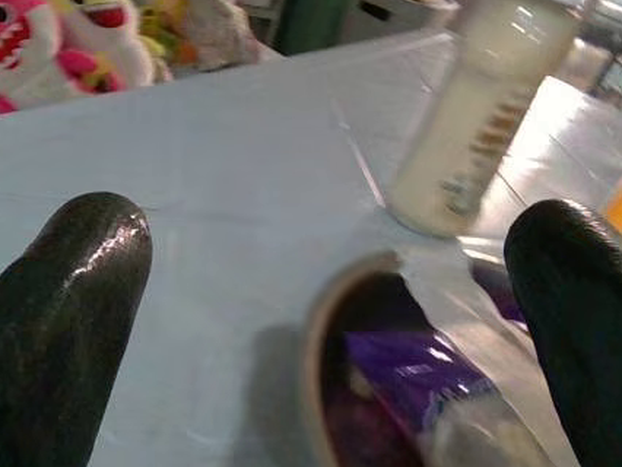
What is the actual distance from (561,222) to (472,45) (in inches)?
6.88

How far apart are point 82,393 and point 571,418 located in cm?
6.6

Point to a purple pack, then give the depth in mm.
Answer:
[419,375], 169 mm

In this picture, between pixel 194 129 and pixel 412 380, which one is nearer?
pixel 412 380

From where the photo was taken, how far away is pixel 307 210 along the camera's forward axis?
27.3cm

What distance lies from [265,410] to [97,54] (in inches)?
28.23

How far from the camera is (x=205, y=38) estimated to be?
40.36 inches

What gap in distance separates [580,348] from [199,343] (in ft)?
0.423

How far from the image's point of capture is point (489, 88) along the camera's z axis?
0.250 meters

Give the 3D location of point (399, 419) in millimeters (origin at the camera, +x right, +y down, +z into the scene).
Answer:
(24, 51, 165)

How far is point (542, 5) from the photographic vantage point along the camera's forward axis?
0.232 m

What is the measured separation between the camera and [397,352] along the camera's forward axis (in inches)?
6.87

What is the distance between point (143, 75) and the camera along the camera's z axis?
823mm

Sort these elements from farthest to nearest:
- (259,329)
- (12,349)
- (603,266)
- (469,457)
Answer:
(259,329)
(469,457)
(603,266)
(12,349)

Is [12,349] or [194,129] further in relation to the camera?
[194,129]

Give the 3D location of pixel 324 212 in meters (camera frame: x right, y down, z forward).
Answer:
(0.007, -0.010, 0.277)

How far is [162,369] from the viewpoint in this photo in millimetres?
175

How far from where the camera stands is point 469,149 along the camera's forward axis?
0.267 metres
